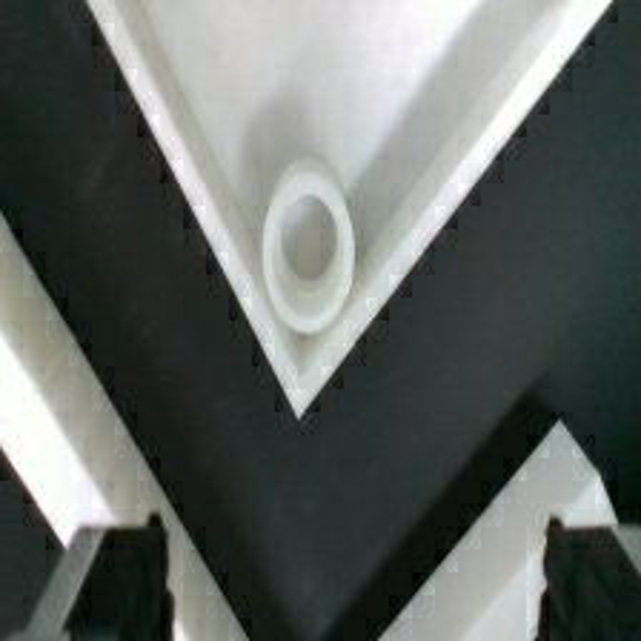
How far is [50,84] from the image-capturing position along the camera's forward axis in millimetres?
168

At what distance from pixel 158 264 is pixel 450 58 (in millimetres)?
122

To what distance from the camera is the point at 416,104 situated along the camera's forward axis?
0.172 metres

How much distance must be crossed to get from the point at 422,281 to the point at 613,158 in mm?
80

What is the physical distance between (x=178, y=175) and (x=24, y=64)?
0.071 metres

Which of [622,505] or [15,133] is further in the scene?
[622,505]

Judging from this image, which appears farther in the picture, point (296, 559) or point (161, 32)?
point (296, 559)

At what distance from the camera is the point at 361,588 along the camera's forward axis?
0.210m

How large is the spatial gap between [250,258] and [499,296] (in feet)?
0.339

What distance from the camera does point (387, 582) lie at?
21.0 cm

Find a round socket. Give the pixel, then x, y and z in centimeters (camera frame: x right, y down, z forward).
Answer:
(310,244), at (-0.6, -1.6, 18.1)

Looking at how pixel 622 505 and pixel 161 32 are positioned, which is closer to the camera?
pixel 161 32

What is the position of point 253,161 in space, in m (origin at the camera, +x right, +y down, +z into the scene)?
(-0.028, -0.033, 0.173)

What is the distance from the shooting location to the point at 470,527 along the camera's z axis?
0.206 m

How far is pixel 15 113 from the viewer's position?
16.9cm

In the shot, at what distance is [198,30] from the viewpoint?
0.542ft

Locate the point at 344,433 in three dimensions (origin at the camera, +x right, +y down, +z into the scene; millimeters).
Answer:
(9, 29, 197)

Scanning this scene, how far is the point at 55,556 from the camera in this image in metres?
0.202
